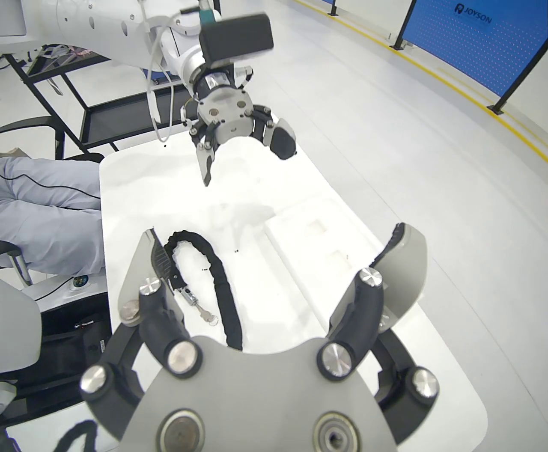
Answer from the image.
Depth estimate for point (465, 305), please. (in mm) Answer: 955 millimeters.
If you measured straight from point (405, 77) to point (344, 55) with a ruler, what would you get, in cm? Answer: 75.8 centimeters.
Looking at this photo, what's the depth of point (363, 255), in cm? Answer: 44.3 centimeters.
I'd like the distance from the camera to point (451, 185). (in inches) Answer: 53.5 inches.
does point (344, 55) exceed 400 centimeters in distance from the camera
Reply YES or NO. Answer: NO.
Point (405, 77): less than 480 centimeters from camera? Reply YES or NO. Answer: YES.
